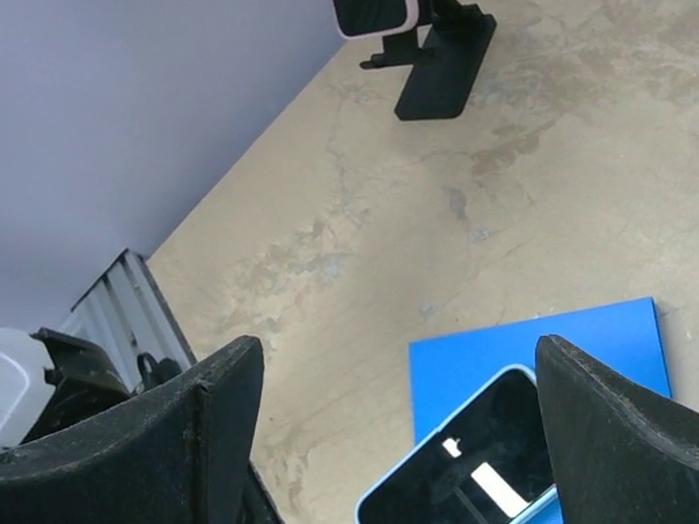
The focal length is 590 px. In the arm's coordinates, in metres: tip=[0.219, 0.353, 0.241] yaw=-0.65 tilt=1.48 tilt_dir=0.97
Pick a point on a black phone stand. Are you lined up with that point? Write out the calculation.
Black phone stand: pixel (443, 68)
Where the gripper would land, going straight down: (611, 512)
Offset right in the picture ≈ -0.072 m
Offset up in the picture ≈ 0.390 m
Picture right, in the arm's axes = (cos(yaw), sin(yaw)) = (cos(-0.65), sin(-0.65)) = (0.796, -0.605)
Picture up, in the arm's axes = (-sin(yaw), cos(yaw)) = (0.605, 0.796)
Move = offset right · picture right + offset up · picture up = -0.072 · (0.796, -0.605) + 0.390 · (0.605, 0.796) = (0.179, 0.354) m
Target = tip + move = (0.219, 0.353) + (0.179, 0.354) = (0.398, 0.707) m
Distance to move = √(0.179² + 0.354²) = 0.397 m
Lined up (within 0.02 m)? 0.397 ≥ 0.02, so no
